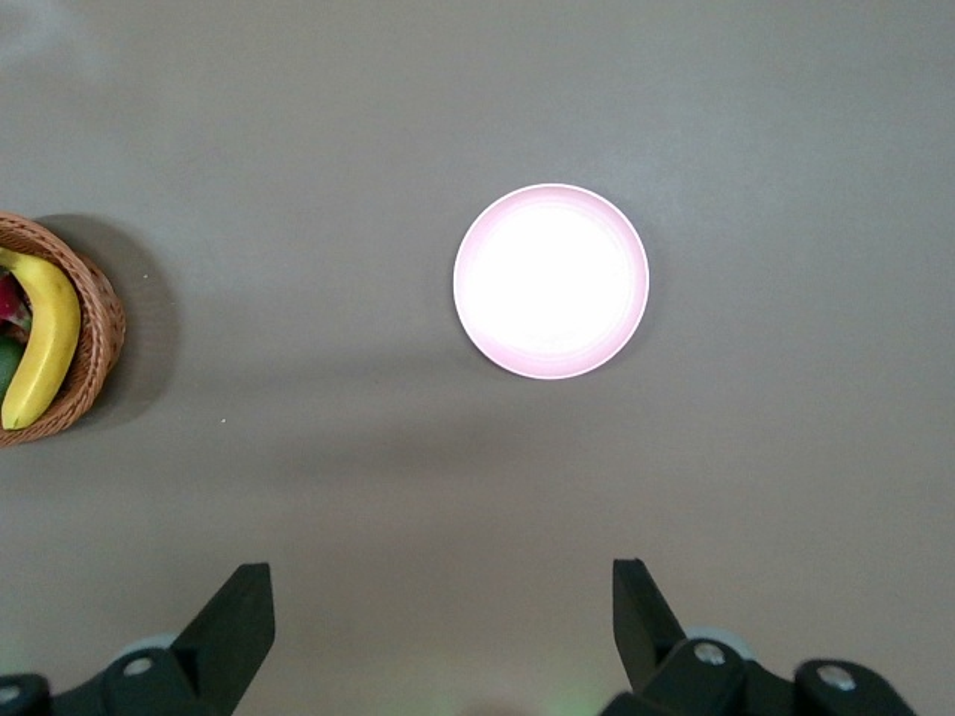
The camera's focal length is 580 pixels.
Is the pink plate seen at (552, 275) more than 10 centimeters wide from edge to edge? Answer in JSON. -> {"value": true}
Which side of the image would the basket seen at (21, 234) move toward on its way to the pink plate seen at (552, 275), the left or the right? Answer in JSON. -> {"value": "right"}
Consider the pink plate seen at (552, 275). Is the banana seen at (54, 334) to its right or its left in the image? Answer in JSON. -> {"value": "left"}
